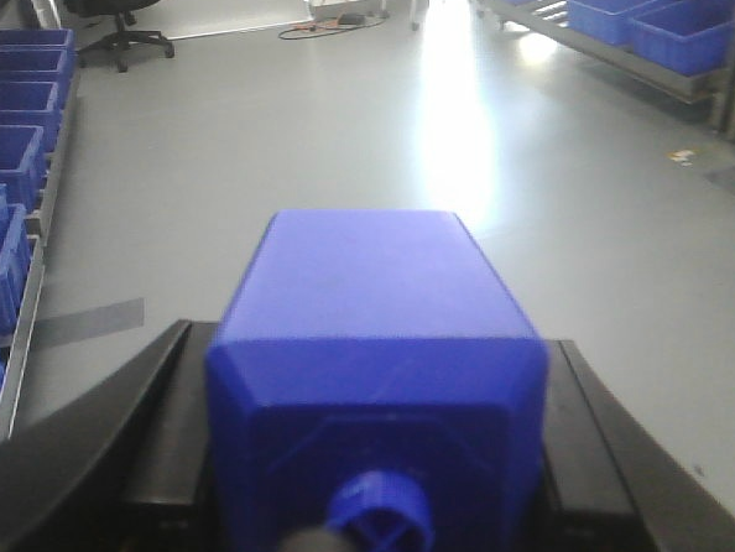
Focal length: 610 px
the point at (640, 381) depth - 142.4 cm
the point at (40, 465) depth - 7.0 cm
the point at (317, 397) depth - 7.2 cm
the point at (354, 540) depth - 7.2 cm
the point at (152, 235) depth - 207.5 cm
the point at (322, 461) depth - 7.5 cm
